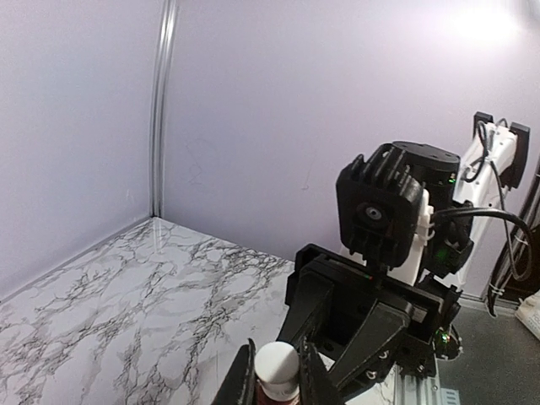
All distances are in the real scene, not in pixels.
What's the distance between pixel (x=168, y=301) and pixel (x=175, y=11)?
74.4 cm
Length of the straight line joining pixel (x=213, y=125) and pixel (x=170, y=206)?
29.8 cm
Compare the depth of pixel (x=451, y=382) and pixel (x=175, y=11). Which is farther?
pixel (x=175, y=11)
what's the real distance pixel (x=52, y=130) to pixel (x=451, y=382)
91.6 cm
